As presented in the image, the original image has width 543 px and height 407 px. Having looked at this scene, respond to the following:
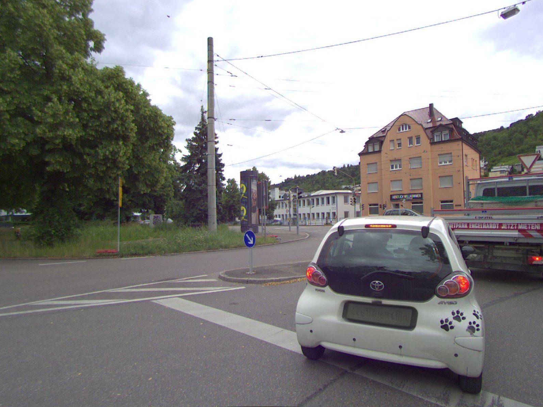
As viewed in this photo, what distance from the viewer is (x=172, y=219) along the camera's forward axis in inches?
1242

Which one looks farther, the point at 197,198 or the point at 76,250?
the point at 197,198

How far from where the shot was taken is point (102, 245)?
1655 centimetres

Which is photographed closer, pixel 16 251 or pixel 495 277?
pixel 495 277

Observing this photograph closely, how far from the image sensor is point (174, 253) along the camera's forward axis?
14.7 meters

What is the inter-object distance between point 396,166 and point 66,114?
161 ft

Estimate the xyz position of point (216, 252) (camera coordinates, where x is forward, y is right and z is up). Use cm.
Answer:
(1387, -232, -198)

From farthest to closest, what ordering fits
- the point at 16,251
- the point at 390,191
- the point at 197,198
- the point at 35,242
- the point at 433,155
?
1. the point at 390,191
2. the point at 433,155
3. the point at 197,198
4. the point at 35,242
5. the point at 16,251

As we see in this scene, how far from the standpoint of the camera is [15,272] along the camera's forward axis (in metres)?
9.11

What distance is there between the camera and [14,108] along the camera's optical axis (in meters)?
14.3

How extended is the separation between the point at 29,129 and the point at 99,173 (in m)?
3.34

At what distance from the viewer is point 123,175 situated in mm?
18682

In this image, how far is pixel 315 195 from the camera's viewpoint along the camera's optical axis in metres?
78.4

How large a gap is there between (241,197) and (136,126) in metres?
10.2

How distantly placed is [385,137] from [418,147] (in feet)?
18.5

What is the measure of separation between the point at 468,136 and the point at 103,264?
195 feet

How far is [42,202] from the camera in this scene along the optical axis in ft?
53.4

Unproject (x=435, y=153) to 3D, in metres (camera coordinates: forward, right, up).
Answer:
(50.42, 24.46, 7.11)

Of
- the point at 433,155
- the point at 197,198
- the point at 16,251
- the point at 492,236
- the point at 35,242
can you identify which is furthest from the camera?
the point at 433,155

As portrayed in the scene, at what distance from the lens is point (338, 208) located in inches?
2819

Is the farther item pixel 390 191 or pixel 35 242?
pixel 390 191

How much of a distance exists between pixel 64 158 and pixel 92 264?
655 centimetres

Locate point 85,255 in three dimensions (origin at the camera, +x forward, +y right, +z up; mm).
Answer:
(14414, -8169, -2201)
